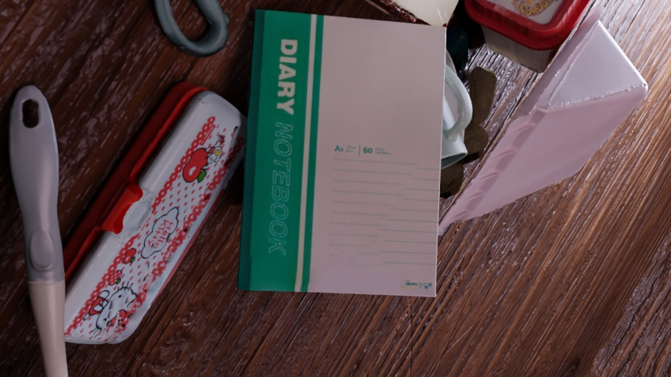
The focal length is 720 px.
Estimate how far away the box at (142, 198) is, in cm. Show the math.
Edges: (225, 99), (66, 341)
Actual size ≈ 21.0 cm
Size in pixels = √((225 − 66)² + (341 − 99)²) = 290 px
Depth = focal length × actual size ÷ size in pixels = 720 × 21.0 ÷ 290 = 52.1 cm
